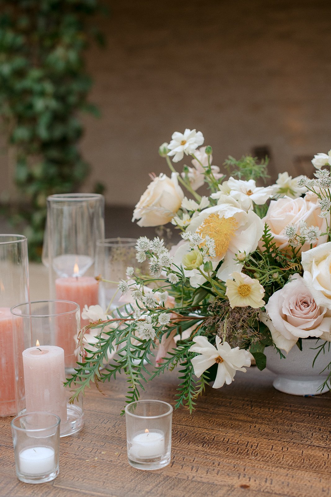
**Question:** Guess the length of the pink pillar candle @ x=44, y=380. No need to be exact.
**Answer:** 10 cm

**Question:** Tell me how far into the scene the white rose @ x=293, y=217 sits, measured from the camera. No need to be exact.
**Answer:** 106 cm

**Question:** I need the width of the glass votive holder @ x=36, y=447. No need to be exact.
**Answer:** 5 cm

